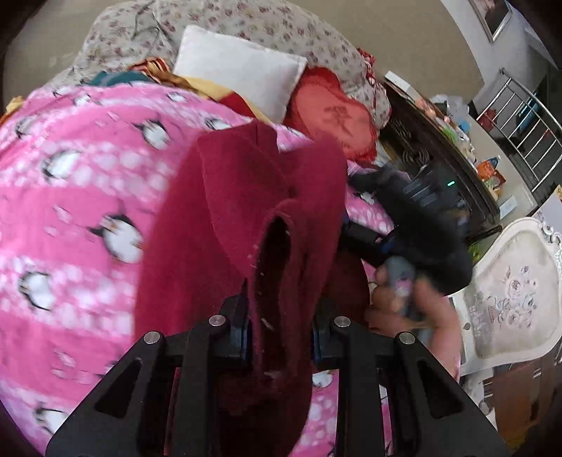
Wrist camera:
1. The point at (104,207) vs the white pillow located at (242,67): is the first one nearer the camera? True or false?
True
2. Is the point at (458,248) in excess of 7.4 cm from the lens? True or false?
True
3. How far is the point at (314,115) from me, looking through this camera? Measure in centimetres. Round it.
Roughly 67 cm.
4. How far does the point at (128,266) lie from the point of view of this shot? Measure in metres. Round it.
Maybe 0.15 m.
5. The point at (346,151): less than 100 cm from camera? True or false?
True
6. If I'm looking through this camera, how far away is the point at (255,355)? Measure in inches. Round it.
Close to 3 in.
